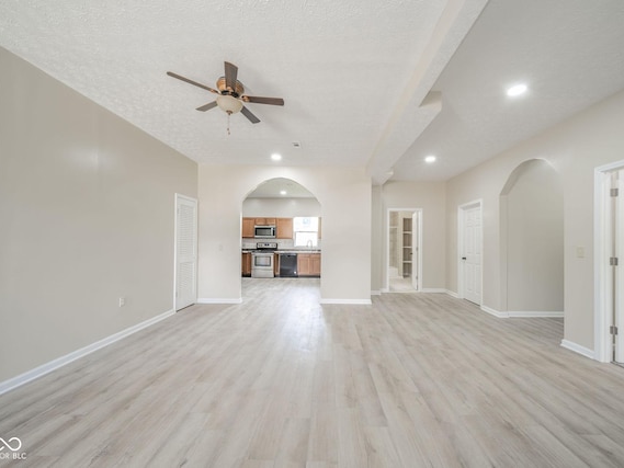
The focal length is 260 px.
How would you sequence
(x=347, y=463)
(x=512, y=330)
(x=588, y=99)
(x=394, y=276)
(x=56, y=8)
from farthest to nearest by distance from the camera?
(x=394, y=276) > (x=512, y=330) > (x=588, y=99) > (x=56, y=8) > (x=347, y=463)

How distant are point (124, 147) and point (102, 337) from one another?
2257 mm

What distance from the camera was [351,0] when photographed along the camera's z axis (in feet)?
5.12

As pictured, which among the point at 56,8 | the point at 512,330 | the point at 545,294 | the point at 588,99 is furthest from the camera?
the point at 545,294

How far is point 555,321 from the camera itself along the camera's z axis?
12.5 feet

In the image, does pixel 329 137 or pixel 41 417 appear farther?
pixel 329 137

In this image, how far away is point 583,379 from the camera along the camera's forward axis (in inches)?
85.5

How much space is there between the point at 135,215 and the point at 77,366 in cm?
178

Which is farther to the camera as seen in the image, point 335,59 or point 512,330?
point 512,330

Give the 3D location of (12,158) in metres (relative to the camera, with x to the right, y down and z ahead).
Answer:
(-2.39, -0.61, 2.24)

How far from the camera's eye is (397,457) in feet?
4.71

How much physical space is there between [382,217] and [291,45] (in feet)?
15.5

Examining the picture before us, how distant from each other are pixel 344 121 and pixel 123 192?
113 inches

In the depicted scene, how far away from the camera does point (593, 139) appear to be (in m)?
2.58

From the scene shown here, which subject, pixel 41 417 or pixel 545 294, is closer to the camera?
pixel 41 417

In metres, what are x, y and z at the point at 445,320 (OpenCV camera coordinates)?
(2.11, 1.35, 3.92)

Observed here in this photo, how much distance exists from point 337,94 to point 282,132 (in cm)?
113

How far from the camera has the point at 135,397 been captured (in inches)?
82.8

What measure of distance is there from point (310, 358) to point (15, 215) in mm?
2829

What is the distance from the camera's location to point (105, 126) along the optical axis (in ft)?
10.2

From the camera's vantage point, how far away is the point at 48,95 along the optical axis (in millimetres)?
2510

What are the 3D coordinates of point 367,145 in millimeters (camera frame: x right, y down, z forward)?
(867, -1342, 3864)

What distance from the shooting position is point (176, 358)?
276cm
